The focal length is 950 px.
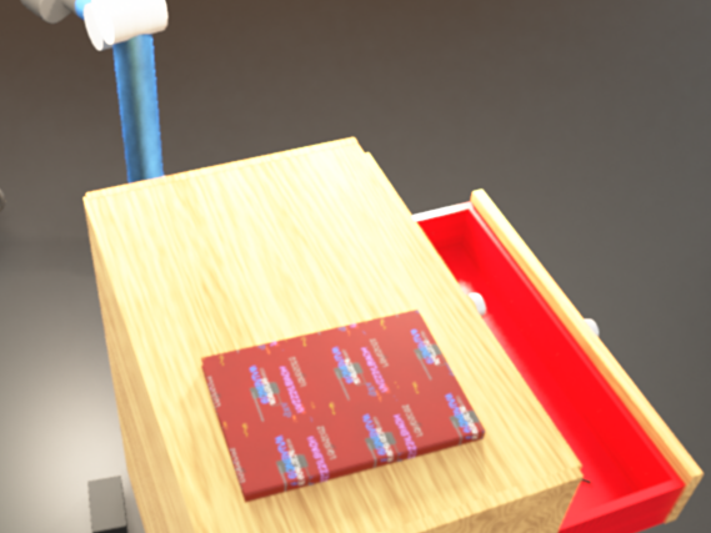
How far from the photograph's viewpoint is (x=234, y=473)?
2.245 feet

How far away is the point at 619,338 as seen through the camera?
143.9 centimetres

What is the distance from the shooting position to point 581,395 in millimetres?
961

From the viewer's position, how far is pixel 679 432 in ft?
4.353

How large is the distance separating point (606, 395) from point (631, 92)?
1131 mm

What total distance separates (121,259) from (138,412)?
0.144 meters

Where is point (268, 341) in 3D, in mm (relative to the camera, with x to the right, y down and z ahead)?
(-72, 61, 774)

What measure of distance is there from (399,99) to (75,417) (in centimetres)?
90.4

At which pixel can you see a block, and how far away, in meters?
(108, 509), 1.135 meters

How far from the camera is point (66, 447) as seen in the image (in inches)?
48.13

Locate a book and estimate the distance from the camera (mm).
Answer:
(336,403), 723 mm

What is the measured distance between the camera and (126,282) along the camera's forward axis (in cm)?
80.7

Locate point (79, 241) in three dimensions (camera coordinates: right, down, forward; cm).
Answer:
(-44.0, -4.0, 149.0)

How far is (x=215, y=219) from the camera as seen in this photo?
0.872 metres

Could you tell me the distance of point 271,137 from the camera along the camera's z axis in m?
1.716

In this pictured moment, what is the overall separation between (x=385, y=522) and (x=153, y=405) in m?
0.197
